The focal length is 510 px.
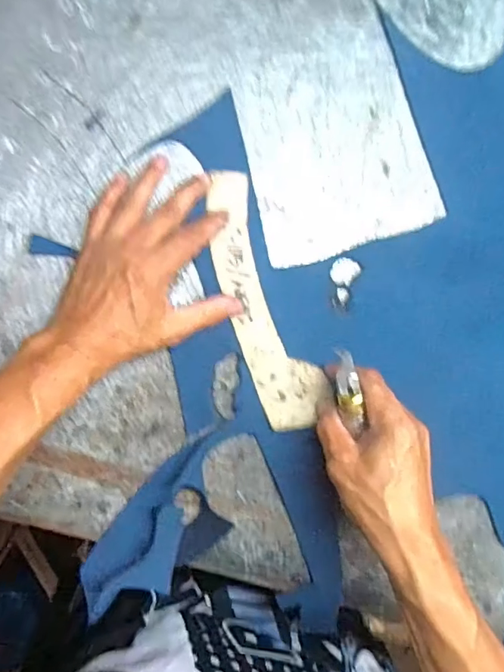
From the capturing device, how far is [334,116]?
414mm

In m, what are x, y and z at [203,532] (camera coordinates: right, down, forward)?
(-0.038, 0.156, 0.406)

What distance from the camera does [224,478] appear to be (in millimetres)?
410

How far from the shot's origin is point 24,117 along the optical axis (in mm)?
384

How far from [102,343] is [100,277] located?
0.156 ft

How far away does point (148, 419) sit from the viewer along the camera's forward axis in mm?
404

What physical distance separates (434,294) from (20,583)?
1.140m

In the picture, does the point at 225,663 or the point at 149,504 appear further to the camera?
the point at 149,504

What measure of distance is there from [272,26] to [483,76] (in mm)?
183

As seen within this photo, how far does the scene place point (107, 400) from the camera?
399mm

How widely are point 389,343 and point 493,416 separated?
11.5 cm

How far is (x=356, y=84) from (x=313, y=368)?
23.4 centimetres

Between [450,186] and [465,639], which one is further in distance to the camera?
[450,186]

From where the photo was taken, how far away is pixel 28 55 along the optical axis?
1.262 feet

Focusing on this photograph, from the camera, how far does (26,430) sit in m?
0.315

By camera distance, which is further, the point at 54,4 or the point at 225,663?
the point at 54,4

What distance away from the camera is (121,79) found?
0.394 m

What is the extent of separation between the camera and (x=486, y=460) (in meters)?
0.440

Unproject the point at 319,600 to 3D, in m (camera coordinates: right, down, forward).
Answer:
(0.055, 0.216, 0.416)

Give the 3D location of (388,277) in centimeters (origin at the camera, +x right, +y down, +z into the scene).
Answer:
(11.5, -4.9, 42.8)

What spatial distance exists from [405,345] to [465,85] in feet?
0.734
